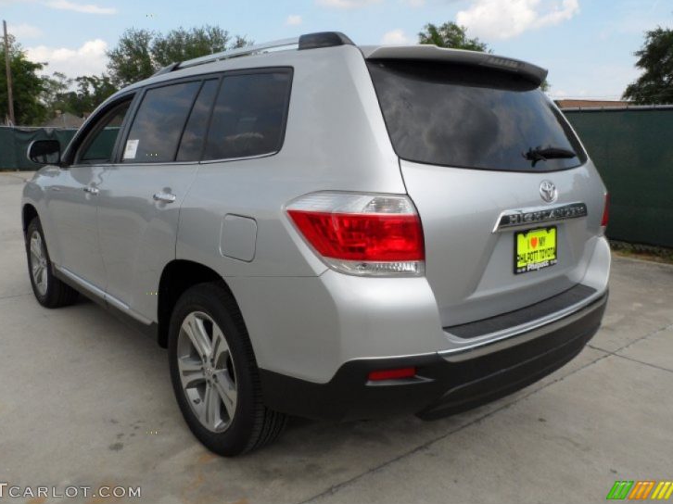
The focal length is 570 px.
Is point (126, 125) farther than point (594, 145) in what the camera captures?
No

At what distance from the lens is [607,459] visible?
2.65 m

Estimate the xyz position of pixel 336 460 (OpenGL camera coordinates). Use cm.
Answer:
(0, -95, -260)

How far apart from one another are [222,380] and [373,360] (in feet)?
2.84

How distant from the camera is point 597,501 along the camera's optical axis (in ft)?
7.71

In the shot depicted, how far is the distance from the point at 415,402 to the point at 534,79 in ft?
5.48

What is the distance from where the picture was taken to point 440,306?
6.81 feet

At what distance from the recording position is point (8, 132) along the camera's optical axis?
22.8 m

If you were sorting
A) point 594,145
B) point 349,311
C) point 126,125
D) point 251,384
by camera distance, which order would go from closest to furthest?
1. point 349,311
2. point 251,384
3. point 126,125
4. point 594,145

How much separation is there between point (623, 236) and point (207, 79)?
20.7 feet

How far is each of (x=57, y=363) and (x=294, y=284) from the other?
2404 millimetres

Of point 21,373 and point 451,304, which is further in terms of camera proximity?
point 21,373

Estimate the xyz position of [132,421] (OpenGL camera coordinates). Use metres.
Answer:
(-1.05, -0.87, -2.95)

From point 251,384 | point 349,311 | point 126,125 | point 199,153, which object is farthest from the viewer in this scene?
point 126,125

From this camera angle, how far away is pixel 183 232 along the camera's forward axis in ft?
8.45

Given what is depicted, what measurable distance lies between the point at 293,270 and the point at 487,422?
1.55 metres

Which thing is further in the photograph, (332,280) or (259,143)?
(259,143)

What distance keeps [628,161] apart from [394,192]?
6.39 metres

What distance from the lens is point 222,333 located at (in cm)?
240

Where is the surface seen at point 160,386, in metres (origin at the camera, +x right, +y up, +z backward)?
(-1.03, -0.79, -3.36)

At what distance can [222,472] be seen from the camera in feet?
8.21

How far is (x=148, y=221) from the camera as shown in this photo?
286 cm

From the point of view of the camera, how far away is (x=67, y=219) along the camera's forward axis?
3983 millimetres
